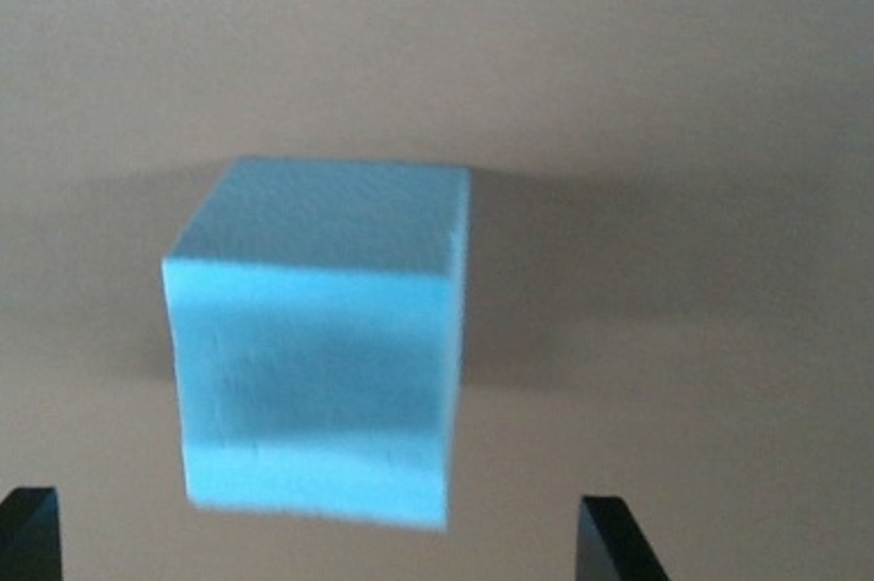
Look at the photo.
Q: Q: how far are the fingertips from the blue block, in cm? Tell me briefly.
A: Around 5.1 cm to the blue block.
